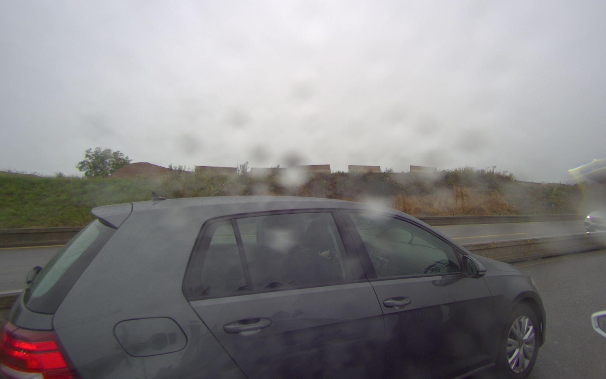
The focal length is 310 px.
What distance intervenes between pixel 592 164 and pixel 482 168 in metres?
26.3

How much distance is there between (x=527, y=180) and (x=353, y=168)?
2421cm

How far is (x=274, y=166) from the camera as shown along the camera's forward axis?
2683 centimetres

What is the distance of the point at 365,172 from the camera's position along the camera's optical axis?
96.2 feet

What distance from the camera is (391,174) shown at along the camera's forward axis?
29.9 m

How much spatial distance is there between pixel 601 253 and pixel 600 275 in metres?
0.61

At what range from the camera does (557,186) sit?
4007 centimetres

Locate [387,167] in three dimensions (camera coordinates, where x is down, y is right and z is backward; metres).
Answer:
(-2.36, 8.33, -31.51)

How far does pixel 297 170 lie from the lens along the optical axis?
27939 millimetres

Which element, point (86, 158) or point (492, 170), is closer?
point (492, 170)

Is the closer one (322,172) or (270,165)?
(270,165)

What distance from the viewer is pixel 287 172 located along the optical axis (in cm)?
2722

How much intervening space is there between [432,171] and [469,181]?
12.3 feet

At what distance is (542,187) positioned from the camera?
3681 centimetres

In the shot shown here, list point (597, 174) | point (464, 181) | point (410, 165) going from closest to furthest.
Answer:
point (597, 174) < point (464, 181) < point (410, 165)

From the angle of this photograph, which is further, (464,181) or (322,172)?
(464,181)

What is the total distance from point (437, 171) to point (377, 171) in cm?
609

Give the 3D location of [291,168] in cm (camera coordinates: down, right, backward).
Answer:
(-201, -127, -2786)

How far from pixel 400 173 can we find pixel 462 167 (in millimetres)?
7737

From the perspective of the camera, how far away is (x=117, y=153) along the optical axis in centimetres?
5914

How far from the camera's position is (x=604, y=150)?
8.98m

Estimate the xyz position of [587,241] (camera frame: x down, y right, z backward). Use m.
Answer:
(1.40, 8.31, -9.16)

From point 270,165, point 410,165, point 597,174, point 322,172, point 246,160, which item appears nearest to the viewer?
point 597,174
